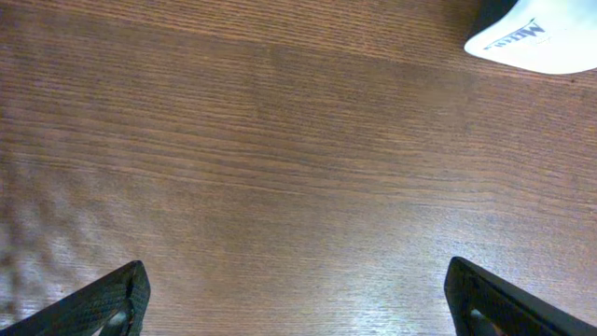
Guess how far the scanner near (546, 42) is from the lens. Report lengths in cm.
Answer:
18.3 cm
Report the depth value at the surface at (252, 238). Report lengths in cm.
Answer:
23.8 cm
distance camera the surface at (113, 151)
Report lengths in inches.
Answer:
8.6 in
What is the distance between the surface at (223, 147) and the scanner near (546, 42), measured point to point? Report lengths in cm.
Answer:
22.0 cm
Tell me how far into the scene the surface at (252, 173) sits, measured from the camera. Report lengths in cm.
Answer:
22.9 cm
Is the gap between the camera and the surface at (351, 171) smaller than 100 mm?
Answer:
no
